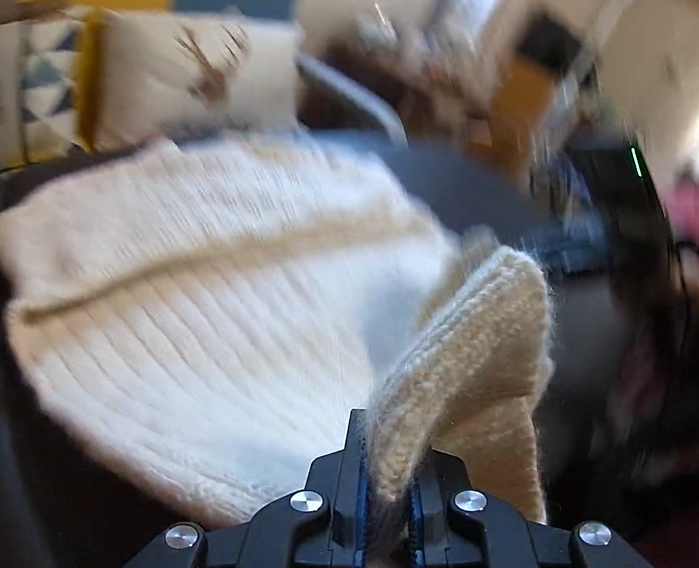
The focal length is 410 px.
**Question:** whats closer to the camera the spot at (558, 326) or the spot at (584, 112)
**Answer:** spot at (558, 326)

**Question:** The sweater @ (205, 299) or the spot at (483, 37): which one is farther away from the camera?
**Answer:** spot at (483, 37)

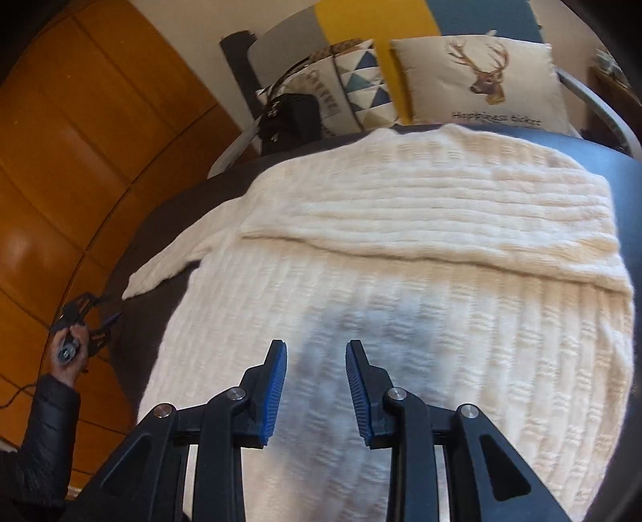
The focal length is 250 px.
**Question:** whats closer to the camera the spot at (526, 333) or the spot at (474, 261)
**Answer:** spot at (526, 333)

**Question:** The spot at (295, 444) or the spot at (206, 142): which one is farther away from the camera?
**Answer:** spot at (206, 142)

